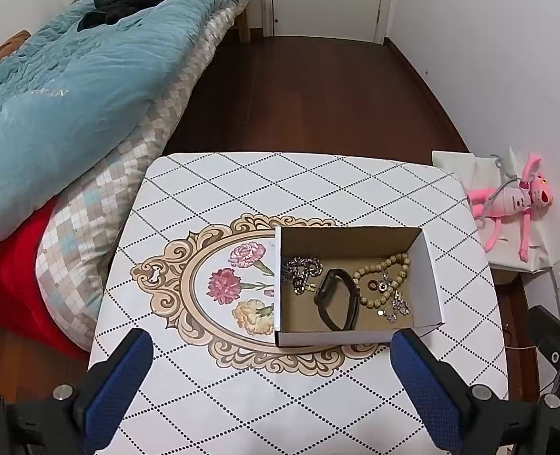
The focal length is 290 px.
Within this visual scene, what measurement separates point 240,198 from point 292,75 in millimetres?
1376

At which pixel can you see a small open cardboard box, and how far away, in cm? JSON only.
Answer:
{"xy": [432, 274], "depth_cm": 29.4}

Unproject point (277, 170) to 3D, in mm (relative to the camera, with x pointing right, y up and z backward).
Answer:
(-4, 92, -468)

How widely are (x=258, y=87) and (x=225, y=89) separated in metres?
0.176

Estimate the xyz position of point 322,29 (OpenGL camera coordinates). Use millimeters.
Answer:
(338, 1518, -1851)

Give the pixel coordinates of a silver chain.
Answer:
(303,269)

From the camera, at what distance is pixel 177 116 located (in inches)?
24.90

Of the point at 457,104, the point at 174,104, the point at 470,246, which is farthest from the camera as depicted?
the point at 457,104

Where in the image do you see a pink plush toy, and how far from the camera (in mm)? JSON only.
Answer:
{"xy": [515, 203], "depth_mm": 663}

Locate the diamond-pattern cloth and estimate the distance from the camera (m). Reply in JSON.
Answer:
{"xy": [267, 422], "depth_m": 0.267}

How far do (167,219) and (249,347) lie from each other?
22.5 centimetres

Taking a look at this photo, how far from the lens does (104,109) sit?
1.346 ft

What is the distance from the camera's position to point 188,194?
1.449 feet

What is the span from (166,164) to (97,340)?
31.5 cm

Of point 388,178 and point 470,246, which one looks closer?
point 470,246

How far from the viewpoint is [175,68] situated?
22.68 inches

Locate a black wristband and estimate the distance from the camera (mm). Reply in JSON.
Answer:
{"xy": [336, 298], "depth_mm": 348}

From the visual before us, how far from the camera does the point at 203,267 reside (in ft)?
1.220

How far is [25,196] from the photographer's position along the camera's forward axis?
0.312 metres

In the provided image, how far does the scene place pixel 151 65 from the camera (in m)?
0.503

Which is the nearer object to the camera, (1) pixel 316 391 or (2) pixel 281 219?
(1) pixel 316 391

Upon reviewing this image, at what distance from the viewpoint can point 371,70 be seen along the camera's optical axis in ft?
5.308

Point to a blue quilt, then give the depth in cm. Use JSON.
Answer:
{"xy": [43, 112], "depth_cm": 33.6}
